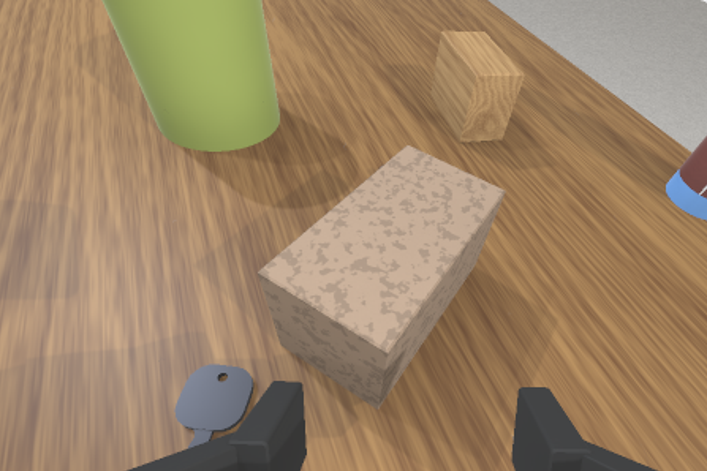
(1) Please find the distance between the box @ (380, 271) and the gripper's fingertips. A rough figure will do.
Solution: 5 centimeters.
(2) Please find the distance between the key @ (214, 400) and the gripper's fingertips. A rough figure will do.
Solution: 9 centimeters.
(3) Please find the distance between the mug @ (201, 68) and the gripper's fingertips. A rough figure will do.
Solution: 22 centimeters.
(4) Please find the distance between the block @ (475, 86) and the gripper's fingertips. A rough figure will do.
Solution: 23 centimeters.
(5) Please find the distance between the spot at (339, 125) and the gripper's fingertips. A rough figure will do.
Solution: 24 centimeters.
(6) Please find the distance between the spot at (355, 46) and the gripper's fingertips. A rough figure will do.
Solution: 38 centimeters.
